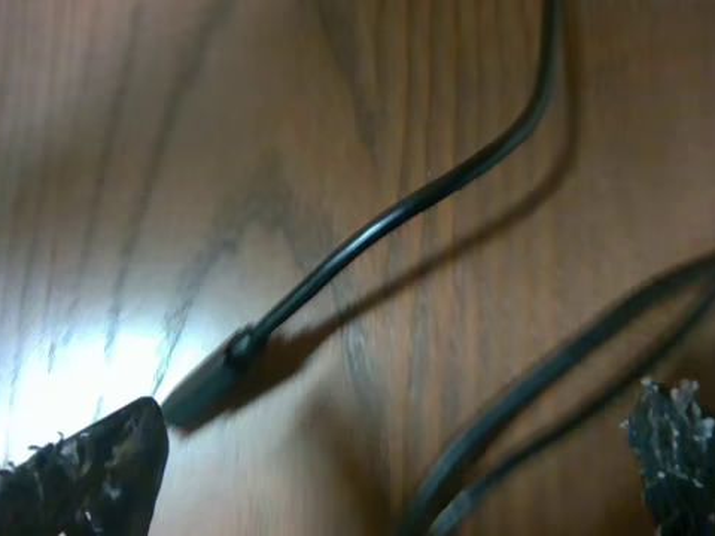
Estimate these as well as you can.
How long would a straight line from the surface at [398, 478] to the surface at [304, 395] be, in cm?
3.5 cm
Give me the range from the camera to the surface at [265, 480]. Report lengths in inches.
5.4 in
